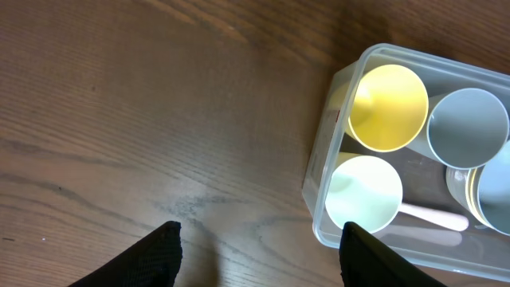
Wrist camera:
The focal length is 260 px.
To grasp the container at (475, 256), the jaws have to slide right.
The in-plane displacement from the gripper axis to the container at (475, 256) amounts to 25.7 cm to the right and 17.9 cm down.
